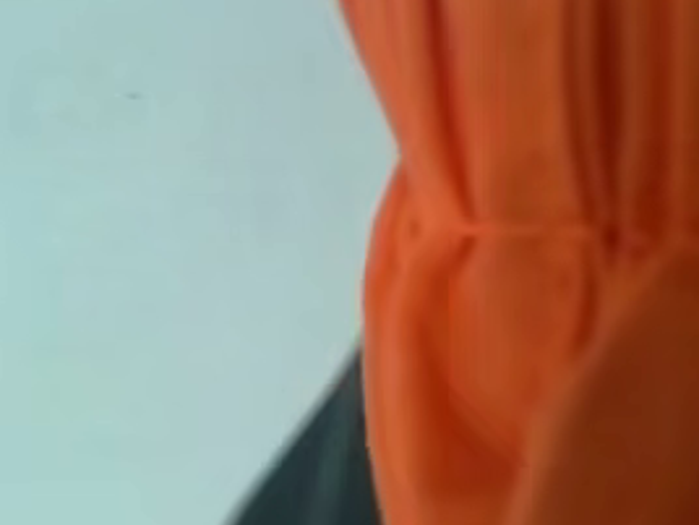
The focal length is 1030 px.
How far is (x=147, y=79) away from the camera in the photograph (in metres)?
0.359

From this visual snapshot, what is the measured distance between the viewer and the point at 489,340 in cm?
6.2

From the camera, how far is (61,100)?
38.1cm

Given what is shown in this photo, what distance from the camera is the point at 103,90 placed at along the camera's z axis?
37.0cm

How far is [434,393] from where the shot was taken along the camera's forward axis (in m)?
0.064

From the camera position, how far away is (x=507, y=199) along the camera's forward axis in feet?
0.203

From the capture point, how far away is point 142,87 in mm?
359

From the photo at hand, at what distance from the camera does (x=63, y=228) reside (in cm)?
35.5
